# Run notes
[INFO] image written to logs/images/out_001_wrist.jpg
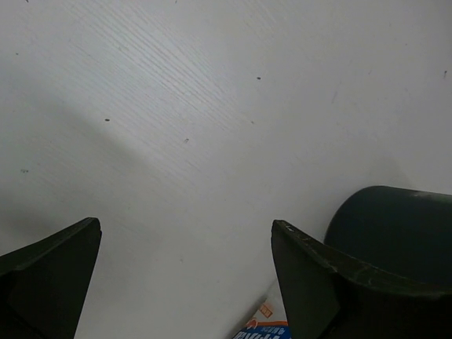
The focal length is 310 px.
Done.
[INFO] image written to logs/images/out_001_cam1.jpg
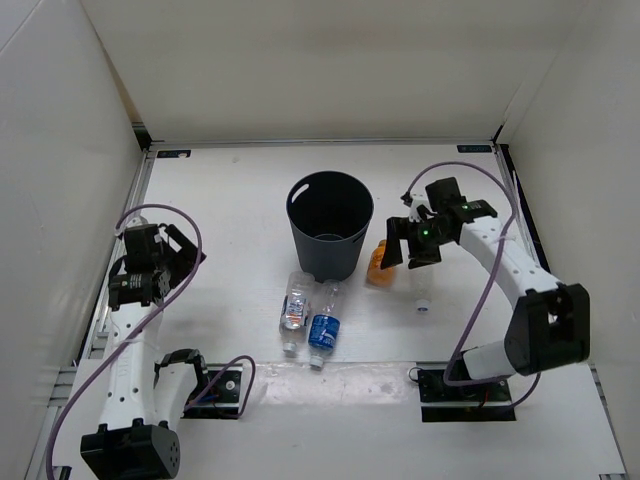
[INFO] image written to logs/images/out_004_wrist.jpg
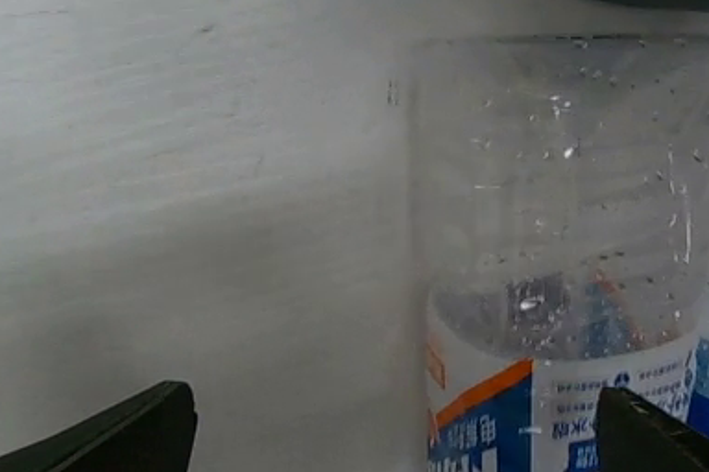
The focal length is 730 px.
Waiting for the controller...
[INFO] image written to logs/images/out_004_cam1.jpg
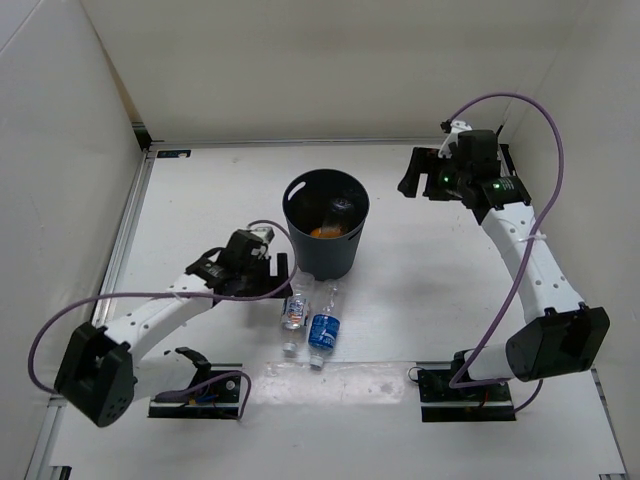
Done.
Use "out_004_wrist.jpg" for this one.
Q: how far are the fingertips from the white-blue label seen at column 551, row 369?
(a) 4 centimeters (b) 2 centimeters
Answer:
(a)
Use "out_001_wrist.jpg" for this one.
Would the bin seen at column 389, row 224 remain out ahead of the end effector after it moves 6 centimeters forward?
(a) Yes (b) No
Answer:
(a)
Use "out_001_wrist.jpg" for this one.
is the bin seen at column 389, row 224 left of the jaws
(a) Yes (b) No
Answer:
(b)
